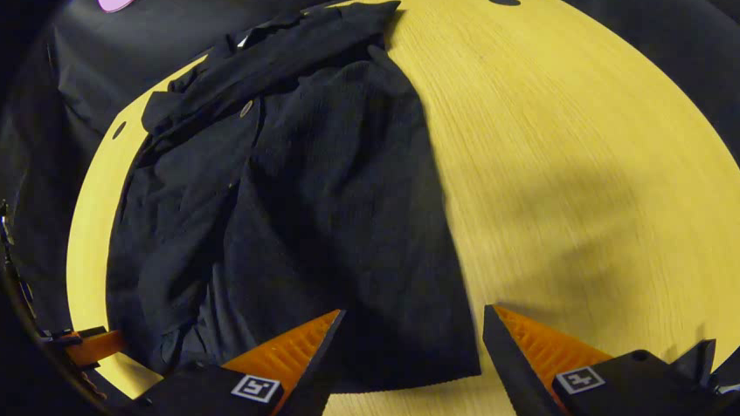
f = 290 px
Q1. What is the depth value of the surface at 425,114? (Unit: centimeters)
A1. I'd say 22.4 centimeters.

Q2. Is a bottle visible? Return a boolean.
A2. False

Q3. Say the depth of the surface at 270,296. (Unit: centimeters)
A3. 17.1 centimeters or so.

Q4. Where in the image can you see the shirt?
A4. 324,208

